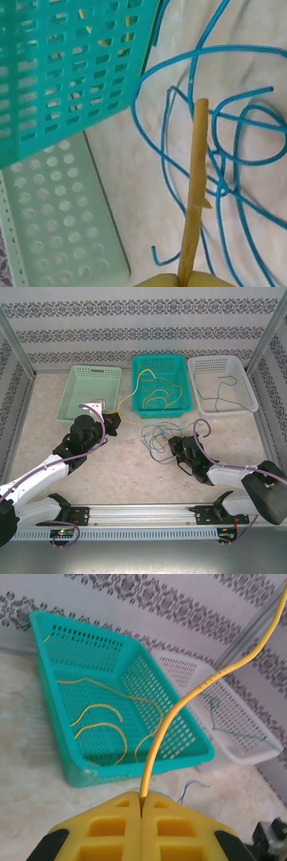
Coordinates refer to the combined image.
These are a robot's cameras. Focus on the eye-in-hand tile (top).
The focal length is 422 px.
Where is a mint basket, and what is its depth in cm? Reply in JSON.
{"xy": [59, 229], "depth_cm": 34.5}
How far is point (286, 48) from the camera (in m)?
0.14
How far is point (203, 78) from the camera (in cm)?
19.7
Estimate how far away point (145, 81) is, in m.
0.26
